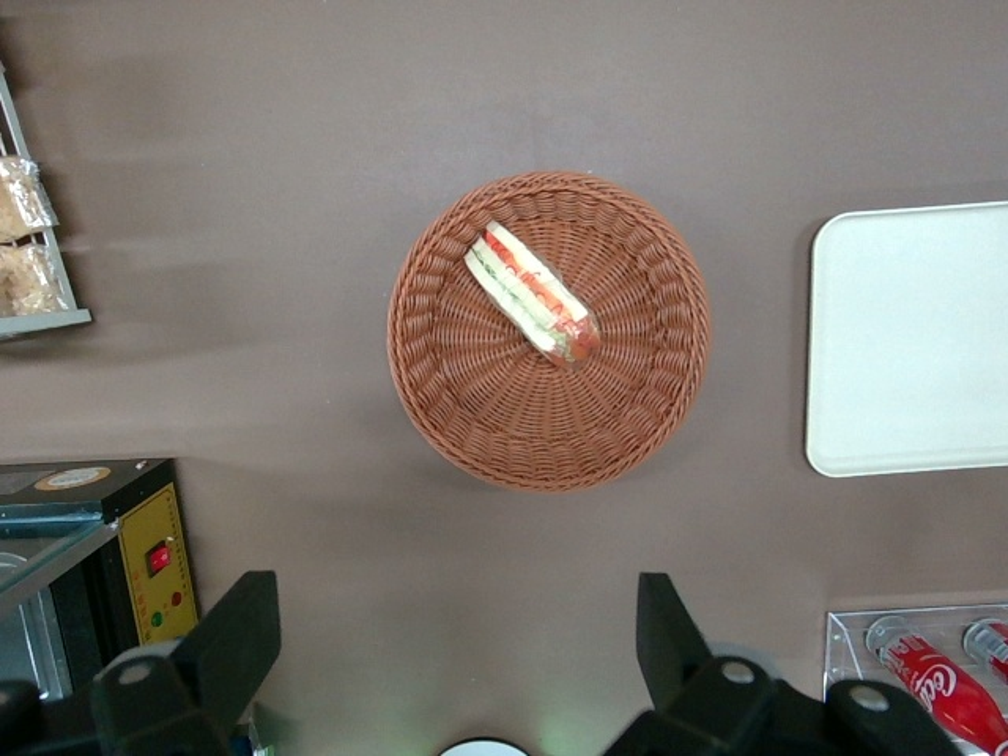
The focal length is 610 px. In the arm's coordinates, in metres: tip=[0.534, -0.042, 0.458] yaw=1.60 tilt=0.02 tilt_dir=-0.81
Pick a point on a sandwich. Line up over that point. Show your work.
Sandwich: at (534, 295)
Going straight down, the gripper lands at: (501, 356)
Offset right in the image ≈ 0.031 m
Offset up in the image ≈ 0.062 m
Image right, in the arm's axes = (cos(yaw), sin(yaw)) = (cos(1.60), sin(1.60)) = (-0.029, 1.000)
Image up, in the arm's axes = (-sin(yaw), cos(yaw)) = (-1.000, -0.029)
Move = offset right × image right + offset up × image up = 0.031 × (-0.029, 1.000) + 0.062 × (-1.000, -0.029) = (-0.063, 0.029) m
New position = tip + move = (0.534, -0.042) + (-0.063, 0.029) = (0.471, -0.013) m
Length of the move = √((-0.063)² + 0.029²) = 0.069 m
Lined up already (within 0.02 m)? 0.069 ≥ 0.02, so no
